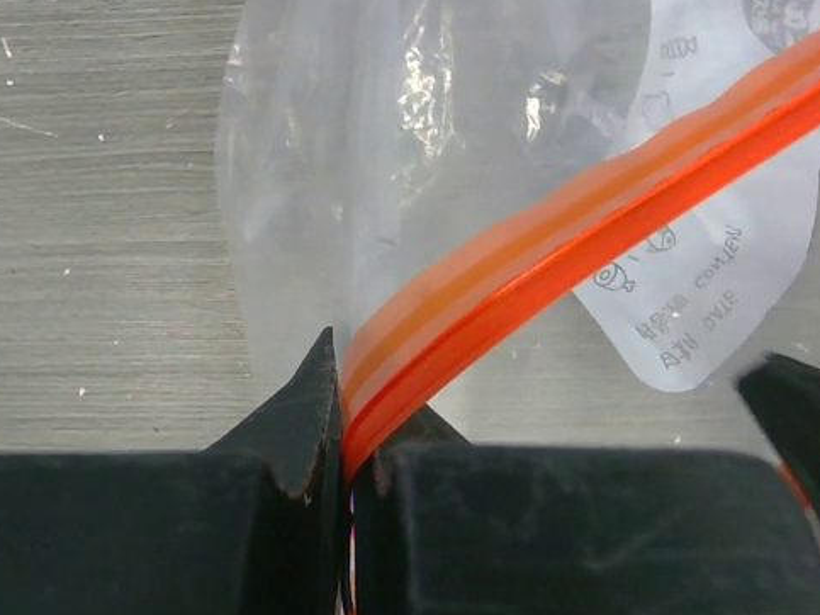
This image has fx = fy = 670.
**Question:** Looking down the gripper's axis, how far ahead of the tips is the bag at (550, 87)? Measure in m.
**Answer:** 0.194 m

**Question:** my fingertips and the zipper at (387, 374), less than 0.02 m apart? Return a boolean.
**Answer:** false

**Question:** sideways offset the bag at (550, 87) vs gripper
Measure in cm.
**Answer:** right by 9.7 cm

